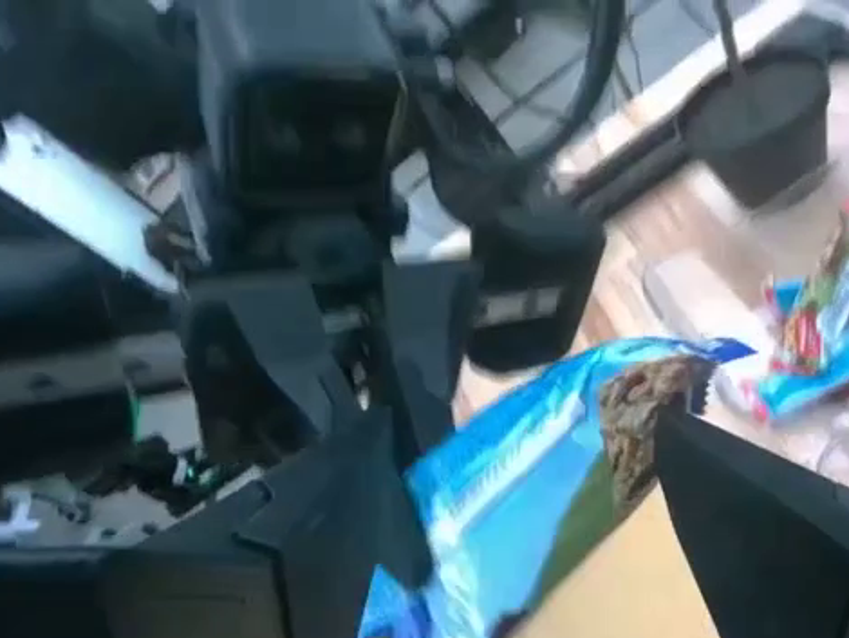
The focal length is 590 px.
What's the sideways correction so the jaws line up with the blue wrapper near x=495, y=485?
Left: 0.6 cm
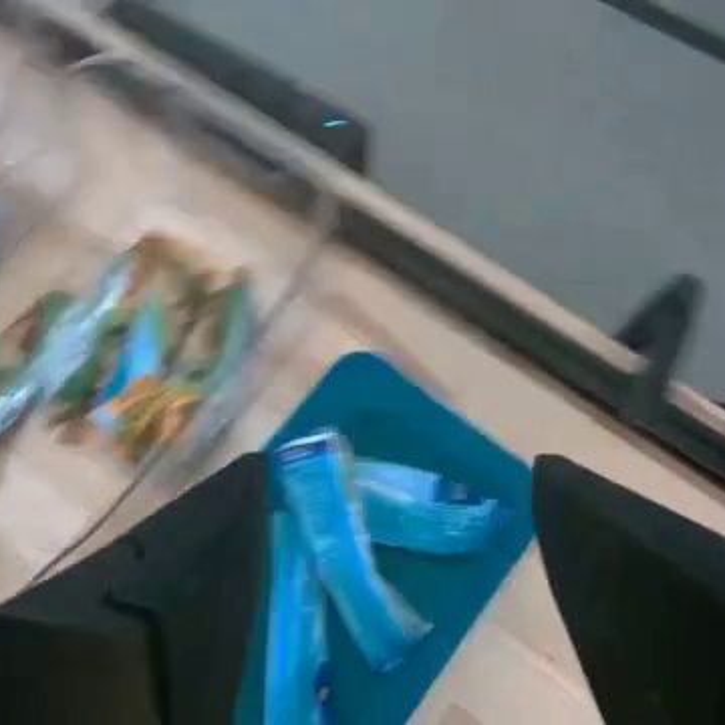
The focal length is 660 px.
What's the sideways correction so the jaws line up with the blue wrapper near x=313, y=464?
Left: 2.5 cm
